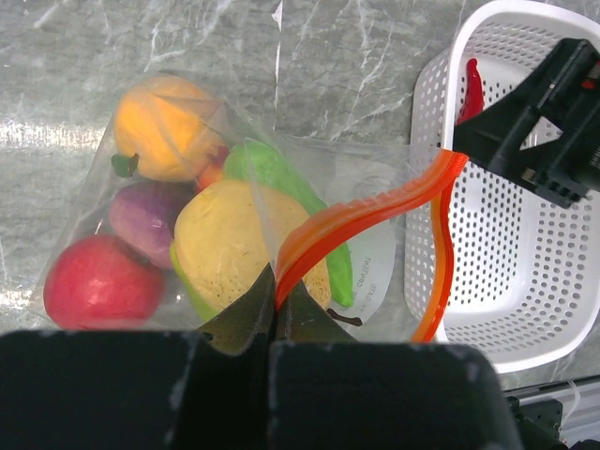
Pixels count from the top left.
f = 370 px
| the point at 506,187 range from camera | 17.9 inches |
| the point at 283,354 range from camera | 1.3 inches |
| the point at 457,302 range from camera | 17.6 inches |
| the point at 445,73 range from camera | 12.7 inches |
